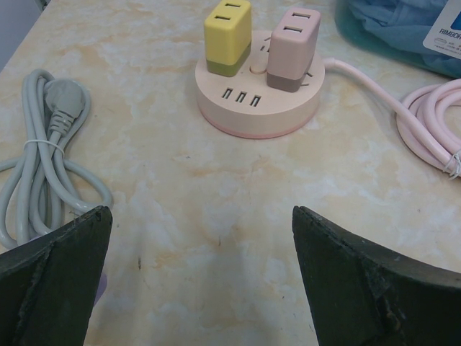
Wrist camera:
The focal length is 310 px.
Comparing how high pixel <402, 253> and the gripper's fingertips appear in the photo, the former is lower.
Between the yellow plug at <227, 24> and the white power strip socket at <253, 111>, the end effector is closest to the white power strip socket.
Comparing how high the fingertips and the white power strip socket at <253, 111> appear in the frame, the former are lower.
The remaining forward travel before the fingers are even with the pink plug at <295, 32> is 12.7 cm.
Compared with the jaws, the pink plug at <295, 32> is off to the right.
